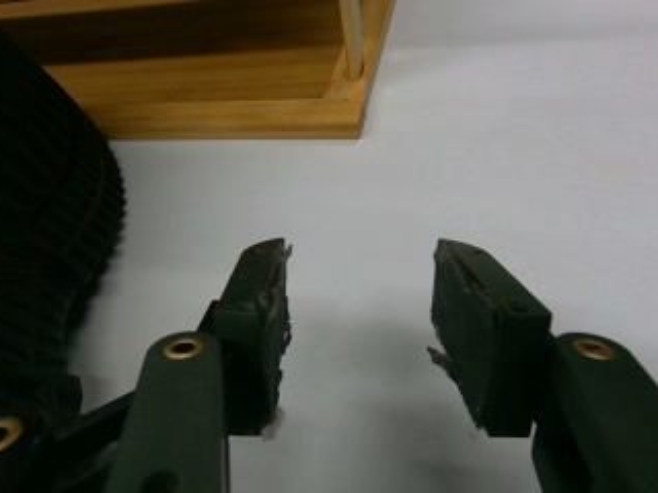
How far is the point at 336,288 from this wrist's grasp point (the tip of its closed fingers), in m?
0.046

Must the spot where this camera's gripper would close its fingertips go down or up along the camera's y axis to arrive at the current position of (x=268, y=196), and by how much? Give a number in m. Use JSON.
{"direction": "up", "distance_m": 0.028}

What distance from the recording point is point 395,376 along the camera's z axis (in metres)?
0.135

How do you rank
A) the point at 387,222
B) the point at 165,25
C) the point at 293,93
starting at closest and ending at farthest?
1. the point at 387,222
2. the point at 293,93
3. the point at 165,25

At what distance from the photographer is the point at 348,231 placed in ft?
0.571

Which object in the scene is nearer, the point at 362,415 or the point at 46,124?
the point at 362,415

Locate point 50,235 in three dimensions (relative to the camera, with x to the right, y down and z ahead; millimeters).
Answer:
(-99, -4, 157)

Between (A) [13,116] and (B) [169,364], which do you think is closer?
(B) [169,364]

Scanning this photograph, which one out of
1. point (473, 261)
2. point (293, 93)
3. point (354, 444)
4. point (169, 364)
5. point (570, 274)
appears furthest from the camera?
point (293, 93)

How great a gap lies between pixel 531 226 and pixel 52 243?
17.1cm

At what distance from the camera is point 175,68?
27.5 cm

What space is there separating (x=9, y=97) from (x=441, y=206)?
170 mm

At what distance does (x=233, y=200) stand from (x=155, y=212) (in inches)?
1.43

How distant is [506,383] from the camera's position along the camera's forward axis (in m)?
0.073

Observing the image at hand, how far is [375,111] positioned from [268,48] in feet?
0.318

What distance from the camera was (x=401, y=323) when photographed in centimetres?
14.5

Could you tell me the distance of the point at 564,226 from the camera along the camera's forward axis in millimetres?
159

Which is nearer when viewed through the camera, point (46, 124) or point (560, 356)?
point (560, 356)

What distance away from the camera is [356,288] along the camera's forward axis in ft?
0.513

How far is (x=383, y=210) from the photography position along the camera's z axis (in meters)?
0.178

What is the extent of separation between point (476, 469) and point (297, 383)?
55 millimetres

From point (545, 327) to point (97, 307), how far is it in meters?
0.158

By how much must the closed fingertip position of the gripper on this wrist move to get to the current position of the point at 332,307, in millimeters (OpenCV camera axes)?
(-6, 14, 41)

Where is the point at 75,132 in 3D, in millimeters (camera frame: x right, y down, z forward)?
(-115, -52, 200)

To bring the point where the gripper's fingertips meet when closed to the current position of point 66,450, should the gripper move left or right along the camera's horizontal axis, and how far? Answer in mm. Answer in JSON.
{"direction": "left", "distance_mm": 42}

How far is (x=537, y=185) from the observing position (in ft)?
0.569

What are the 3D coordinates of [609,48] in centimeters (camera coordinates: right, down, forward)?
(14.0, -9.9, 22.3)
